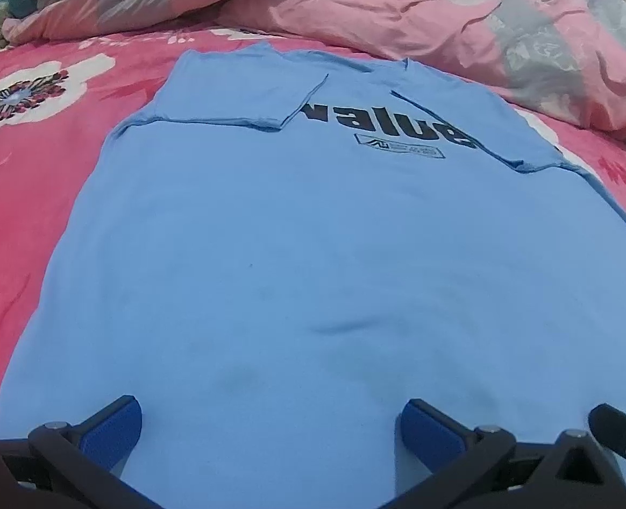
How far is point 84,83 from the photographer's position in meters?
0.382

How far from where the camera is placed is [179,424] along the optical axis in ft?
0.421

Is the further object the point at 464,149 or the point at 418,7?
the point at 418,7

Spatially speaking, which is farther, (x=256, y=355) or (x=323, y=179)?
(x=323, y=179)

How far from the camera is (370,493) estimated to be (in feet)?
0.395

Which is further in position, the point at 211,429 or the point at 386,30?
the point at 386,30

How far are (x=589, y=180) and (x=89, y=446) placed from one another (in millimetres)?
487

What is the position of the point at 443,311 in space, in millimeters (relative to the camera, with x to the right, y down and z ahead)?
(65, 27, 190)

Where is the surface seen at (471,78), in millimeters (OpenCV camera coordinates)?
(240, -268, 530)

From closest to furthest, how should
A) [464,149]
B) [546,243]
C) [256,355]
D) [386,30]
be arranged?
[256,355] → [546,243] → [464,149] → [386,30]

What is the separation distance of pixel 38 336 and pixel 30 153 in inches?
8.01

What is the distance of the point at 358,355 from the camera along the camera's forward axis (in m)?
0.164

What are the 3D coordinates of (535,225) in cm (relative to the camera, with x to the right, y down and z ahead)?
(17.1, -2.7, 27.5)

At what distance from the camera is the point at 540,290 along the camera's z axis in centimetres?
21.8

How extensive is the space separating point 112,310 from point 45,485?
3.84 inches

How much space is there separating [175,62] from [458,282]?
0.429 m

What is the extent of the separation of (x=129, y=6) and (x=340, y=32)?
337 mm

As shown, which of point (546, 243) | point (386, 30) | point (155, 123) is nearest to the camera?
point (546, 243)

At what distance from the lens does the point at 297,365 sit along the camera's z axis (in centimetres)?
15.6

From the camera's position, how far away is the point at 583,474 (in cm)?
6.9

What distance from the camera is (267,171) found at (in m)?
0.263

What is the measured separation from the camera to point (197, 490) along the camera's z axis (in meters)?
0.112

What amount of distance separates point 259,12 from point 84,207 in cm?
54.6
